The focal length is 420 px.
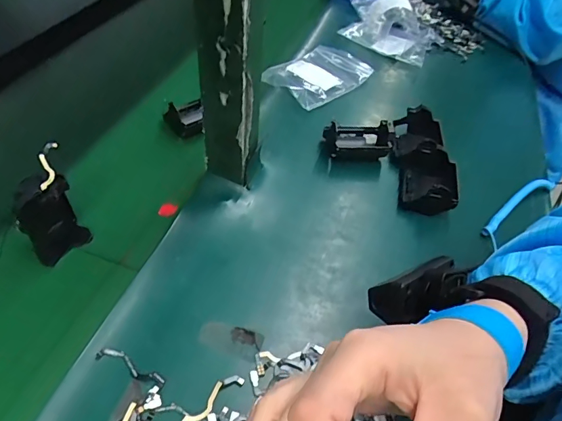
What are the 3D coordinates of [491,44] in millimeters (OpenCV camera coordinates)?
(361, -286, 722)

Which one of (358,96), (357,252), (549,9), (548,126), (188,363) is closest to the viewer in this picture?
(188,363)

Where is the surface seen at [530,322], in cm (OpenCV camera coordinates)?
(13.2, 5.9, 22.1)

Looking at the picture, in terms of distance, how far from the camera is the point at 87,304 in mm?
349

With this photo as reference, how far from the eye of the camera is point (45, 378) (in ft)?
1.072

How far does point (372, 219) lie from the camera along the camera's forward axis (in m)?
0.432

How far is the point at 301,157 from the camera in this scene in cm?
48.3

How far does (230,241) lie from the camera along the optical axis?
1.258 feet

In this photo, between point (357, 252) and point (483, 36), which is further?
point (483, 36)

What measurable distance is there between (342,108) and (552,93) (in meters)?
0.528

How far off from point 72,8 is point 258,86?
472mm

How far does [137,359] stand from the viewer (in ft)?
1.004

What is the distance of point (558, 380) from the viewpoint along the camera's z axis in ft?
0.799

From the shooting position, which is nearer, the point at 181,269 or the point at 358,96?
the point at 181,269

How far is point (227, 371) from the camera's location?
12.09 inches

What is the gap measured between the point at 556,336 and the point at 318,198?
0.831 ft

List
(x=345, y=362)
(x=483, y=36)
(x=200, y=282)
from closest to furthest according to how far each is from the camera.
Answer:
(x=345, y=362)
(x=200, y=282)
(x=483, y=36)

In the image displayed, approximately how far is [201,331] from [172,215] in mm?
127

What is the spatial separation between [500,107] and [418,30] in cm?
24.9

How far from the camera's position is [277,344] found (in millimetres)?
328

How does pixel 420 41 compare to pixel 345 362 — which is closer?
pixel 345 362

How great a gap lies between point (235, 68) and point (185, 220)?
0.487ft

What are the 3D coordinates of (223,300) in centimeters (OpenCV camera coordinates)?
(-4.8, 7.4, 34.7)
